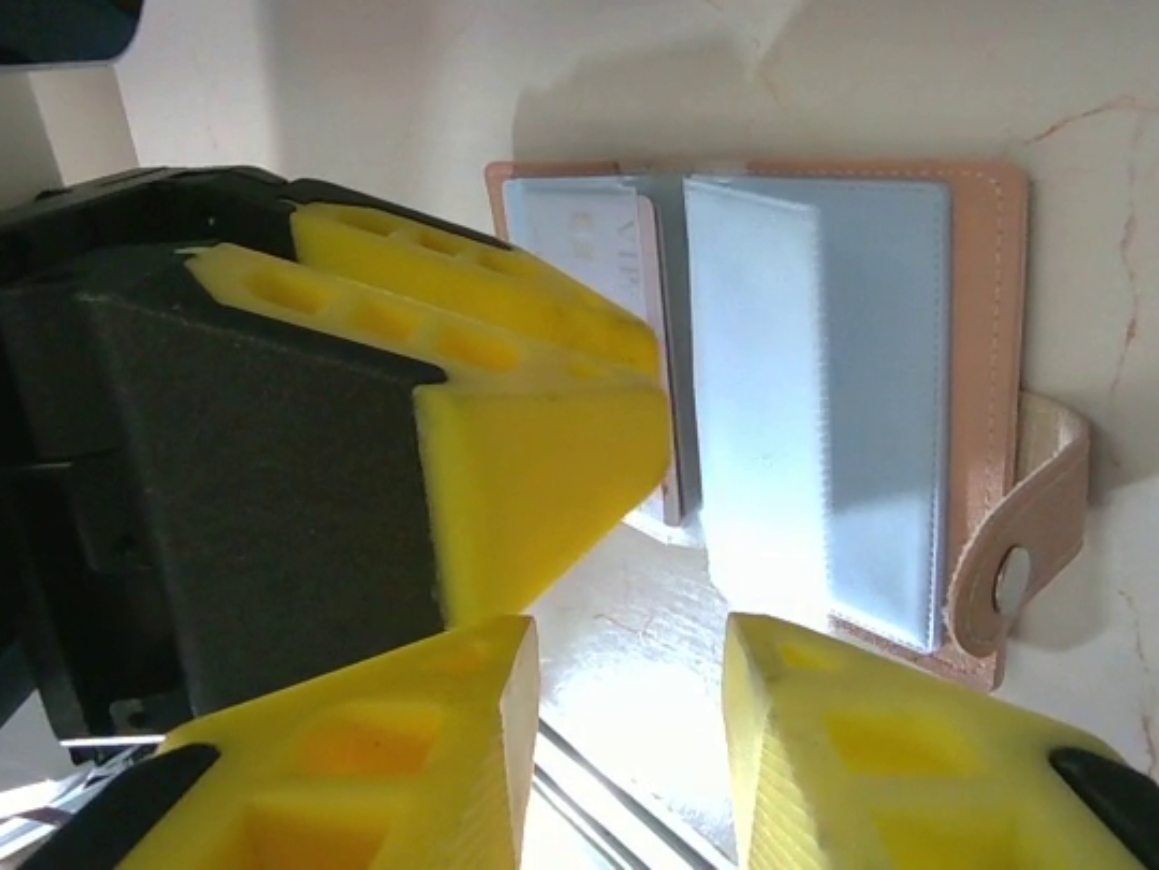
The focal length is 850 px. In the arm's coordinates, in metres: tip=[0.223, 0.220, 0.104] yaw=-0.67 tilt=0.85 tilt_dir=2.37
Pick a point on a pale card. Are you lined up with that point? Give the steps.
Pale card: pixel (587, 258)
Spot straight below the gripper: (1000, 424)
Offset right in the image ~ -0.109 m
Offset up in the image ~ 0.008 m
Image right, in the arm's axes = (cos(yaw), sin(yaw)) = (cos(-0.67), sin(-0.67)) = (0.784, -0.621)
Image up, in the arm's axes = (-sin(yaw), cos(yaw)) = (0.621, 0.784)
Move = offset right * image right + offset up * image up = -0.109 * (0.784, -0.621) + 0.008 * (0.621, 0.784) = (-0.080, 0.074) m
Target = tip + move = (0.223, 0.220) + (-0.080, 0.074) = (0.143, 0.294) m
Length of the move = sqrt((-0.080)**2 + 0.074**2) = 0.109 m
Lined up (within 0.02 m)? 0.109 >= 0.02, so no
